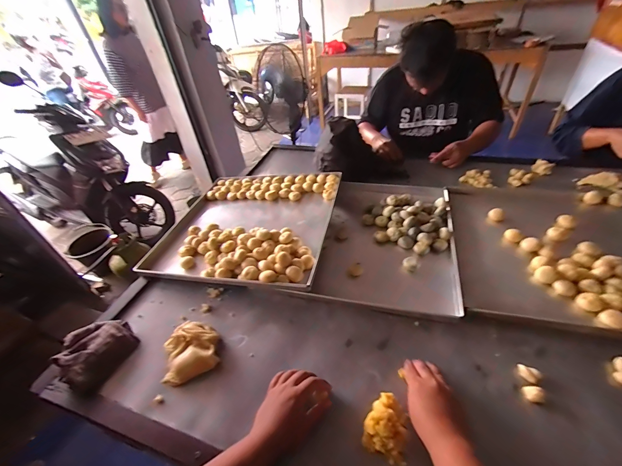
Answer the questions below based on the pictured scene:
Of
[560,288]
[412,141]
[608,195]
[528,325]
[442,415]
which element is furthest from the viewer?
[412,141]

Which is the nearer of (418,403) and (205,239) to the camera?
(418,403)

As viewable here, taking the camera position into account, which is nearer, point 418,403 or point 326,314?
point 418,403

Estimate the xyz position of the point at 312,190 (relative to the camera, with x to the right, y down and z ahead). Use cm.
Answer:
(0.4, -14.7, 97.1)

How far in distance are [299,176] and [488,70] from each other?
33.50 inches

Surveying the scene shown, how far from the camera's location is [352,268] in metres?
0.73

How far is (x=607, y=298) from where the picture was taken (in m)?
0.59

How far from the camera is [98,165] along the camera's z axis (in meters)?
1.93

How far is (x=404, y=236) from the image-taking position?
787mm

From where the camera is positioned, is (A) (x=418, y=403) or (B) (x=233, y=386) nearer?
(A) (x=418, y=403)

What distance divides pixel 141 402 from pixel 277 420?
0.28 metres

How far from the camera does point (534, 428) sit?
0.46 meters

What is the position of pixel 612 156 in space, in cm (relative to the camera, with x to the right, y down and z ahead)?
(109.2, -27.6, 101.4)

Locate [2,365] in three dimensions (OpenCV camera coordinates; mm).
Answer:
(-1552, 665, 1408)

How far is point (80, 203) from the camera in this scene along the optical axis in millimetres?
2074

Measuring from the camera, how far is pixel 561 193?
89.3 centimetres

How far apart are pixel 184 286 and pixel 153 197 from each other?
171.5cm

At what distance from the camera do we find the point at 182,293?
73.9 centimetres

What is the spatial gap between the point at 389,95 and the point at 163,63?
127.0cm

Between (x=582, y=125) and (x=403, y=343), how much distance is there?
3.936ft

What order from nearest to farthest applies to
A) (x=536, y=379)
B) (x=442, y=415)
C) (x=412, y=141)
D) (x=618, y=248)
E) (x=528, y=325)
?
(x=442, y=415)
(x=536, y=379)
(x=528, y=325)
(x=618, y=248)
(x=412, y=141)

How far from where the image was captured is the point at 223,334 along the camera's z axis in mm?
634

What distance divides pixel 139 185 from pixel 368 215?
6.450ft
